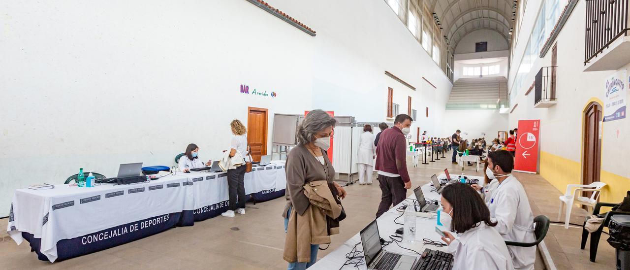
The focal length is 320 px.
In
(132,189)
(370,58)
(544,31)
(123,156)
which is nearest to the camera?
(132,189)

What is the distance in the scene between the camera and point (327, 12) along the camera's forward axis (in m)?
10.5

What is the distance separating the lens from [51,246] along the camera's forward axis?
305 centimetres

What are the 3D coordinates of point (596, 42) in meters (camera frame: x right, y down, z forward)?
(3.68, -1.21, 4.18)

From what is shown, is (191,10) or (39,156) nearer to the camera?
(39,156)

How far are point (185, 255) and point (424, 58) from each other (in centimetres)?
2236

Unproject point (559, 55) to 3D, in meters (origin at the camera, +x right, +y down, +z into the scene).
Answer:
(5.60, -1.81, 7.32)

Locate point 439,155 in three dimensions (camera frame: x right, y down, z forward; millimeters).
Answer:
(7509, 1229, 19250)

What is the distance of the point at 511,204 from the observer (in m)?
2.13

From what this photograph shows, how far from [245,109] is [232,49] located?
140 centimetres

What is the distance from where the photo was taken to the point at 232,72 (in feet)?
23.7

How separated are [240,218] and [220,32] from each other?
13.5ft

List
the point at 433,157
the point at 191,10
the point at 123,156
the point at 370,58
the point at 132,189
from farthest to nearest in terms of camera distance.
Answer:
the point at 433,157 → the point at 370,58 → the point at 191,10 → the point at 123,156 → the point at 132,189

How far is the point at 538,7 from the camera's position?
10.5 meters

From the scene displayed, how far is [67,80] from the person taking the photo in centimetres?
448

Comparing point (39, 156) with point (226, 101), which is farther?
point (226, 101)

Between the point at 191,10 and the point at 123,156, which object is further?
the point at 191,10

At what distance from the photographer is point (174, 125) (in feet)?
19.7

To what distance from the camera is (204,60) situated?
6555mm

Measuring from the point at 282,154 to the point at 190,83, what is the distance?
333 cm

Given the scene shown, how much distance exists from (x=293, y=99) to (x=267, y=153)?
182cm

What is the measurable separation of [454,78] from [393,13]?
22.7 meters

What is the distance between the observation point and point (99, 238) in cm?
350
